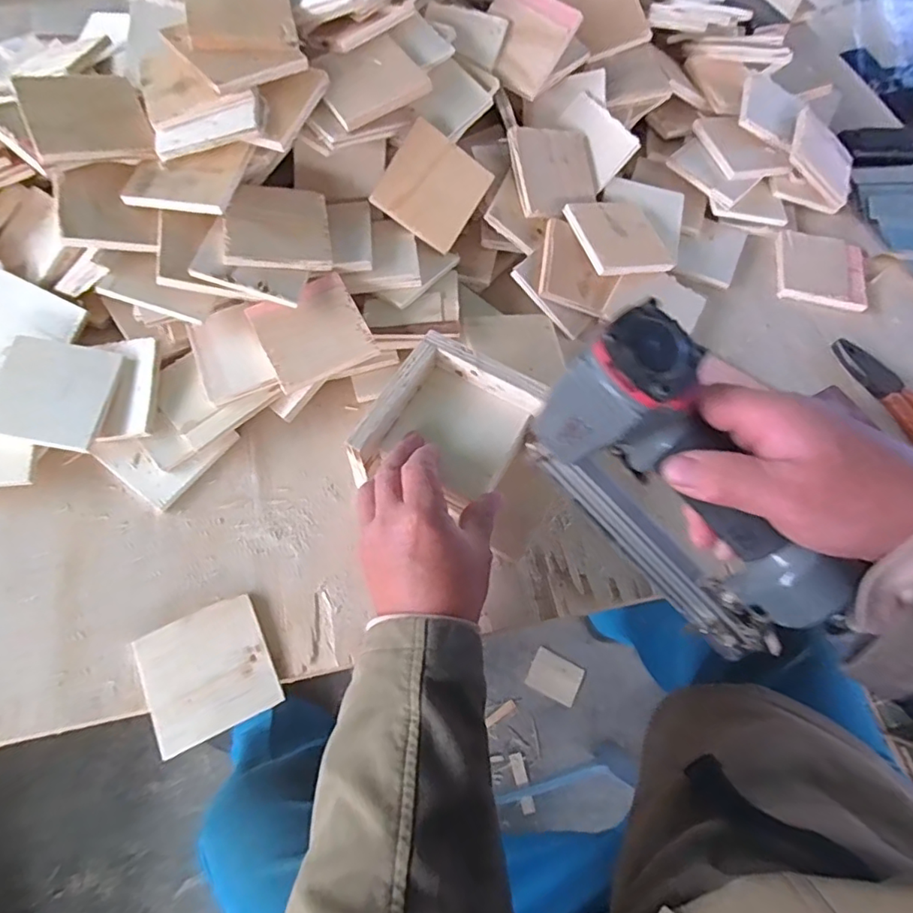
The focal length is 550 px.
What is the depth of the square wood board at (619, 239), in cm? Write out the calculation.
Edge pixels: (564, 208), (674, 265)
Actual size ≈ 13.3 cm
Apparent size = √((674 - 564)² + (265 - 208)²) = 124 px
Distance = focal length · actual size / apparent size = 550 · 13.3 / 124 = 59.0 cm
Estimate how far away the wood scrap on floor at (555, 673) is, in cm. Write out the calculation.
Edge pixels: (530, 664), (579, 690)
Actual size ≈ 10.6 cm
Apparent size = √((579 - 530)² + (690 - 664)²) = 55 px
Distance = focal length · actual size / apparent size = 550 · 10.6 / 55 = 106.0 cm
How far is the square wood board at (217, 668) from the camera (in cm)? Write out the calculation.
Edge pixels: (144, 703), (269, 652)
Actual size ≈ 10.4 cm
Apparent size = √((269 - 144)² + (703 - 652)²) = 135 px
Distance = focal length · actual size / apparent size = 550 · 10.4 / 135 = 42.4 cm
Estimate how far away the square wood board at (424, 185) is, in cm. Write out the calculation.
Edge pixels: (456, 145), (402, 227)
Actual size ≈ 10.0 cm
Apparent size = √((456 - 402)² + (227 - 145)²) = 98 px
Distance = focal length · actual size / apparent size = 550 · 10.0 / 98 = 56.1 cm
